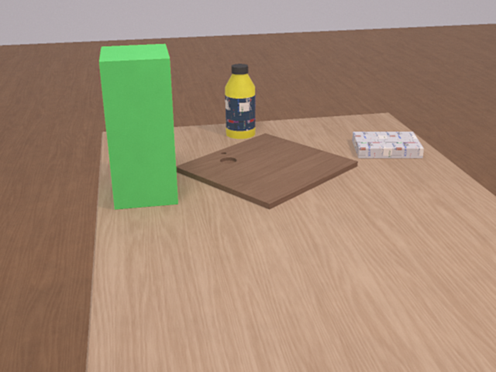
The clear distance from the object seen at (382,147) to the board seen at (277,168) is 3.0 centimeters.
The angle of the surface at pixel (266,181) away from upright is 90°.
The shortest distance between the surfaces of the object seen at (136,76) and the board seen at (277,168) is 2.3 centimeters.
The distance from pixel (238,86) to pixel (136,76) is 32.6 centimeters.
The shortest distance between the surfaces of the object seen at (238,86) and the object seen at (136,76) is 20.8 centimeters.
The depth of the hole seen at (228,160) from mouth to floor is 0.6 centimeters.
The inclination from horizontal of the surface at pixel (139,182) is 90°.
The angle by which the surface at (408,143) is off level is 0°.
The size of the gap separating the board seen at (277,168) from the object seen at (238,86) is 2.1 centimeters.
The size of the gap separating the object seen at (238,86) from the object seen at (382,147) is 17.9 centimeters.
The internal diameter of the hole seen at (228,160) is 2.8 centimeters.
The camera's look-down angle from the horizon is 24°.
